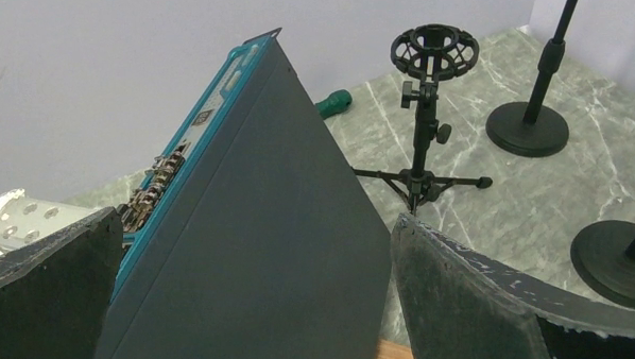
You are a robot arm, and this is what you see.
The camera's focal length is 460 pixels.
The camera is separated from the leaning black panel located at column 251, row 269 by 31 centimeters.
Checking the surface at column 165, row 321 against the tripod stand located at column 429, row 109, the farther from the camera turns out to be the tripod stand located at column 429, row 109.
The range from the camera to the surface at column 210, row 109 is 33 centimeters.
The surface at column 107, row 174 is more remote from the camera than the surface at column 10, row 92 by 14 centimeters.
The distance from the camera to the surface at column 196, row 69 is 64 centimeters.
